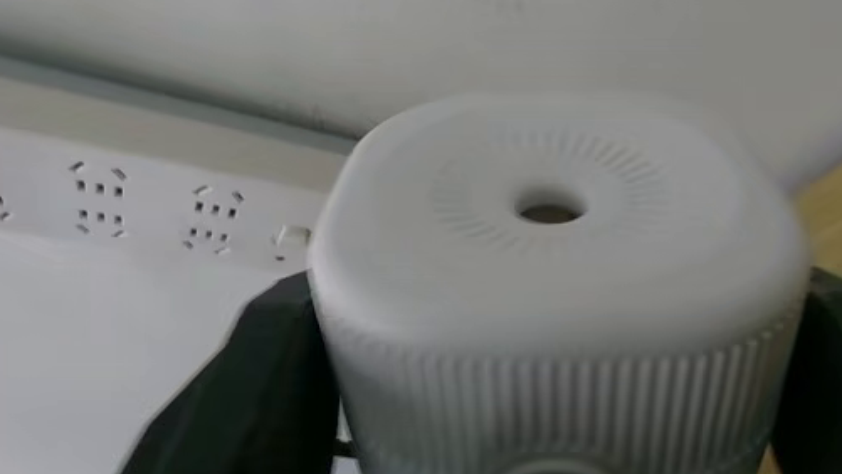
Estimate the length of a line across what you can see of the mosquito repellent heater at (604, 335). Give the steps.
Actual span ≈ 5.0 cm
Opposite edges: (325, 335), (794, 335)
Apparent span = 794 - 325 = 469 px
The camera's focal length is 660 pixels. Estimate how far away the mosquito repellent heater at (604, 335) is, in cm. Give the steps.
Depth = focal length · actual span / apparent span = 660 · 5.0 / 469 = 7.0 cm
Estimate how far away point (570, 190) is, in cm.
8.4
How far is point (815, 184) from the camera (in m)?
0.285
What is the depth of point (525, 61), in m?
0.266
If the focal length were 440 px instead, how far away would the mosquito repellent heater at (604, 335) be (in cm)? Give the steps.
Depth = focal length · actual span / apparent span = 440 · 5.0 / 469 = 4.7 cm
